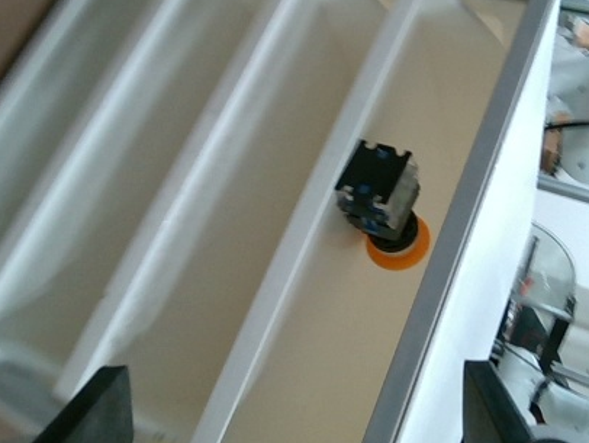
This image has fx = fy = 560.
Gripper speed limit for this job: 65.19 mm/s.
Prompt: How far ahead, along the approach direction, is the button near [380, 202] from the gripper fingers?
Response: Around 0.101 m.

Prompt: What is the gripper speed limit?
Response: 65.19 mm/s

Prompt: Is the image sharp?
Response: No, it looks soft and somewhat blurry overall.

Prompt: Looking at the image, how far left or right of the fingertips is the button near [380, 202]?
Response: Right by 0.031 m.

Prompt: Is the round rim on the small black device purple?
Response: No, the round rim is orange.

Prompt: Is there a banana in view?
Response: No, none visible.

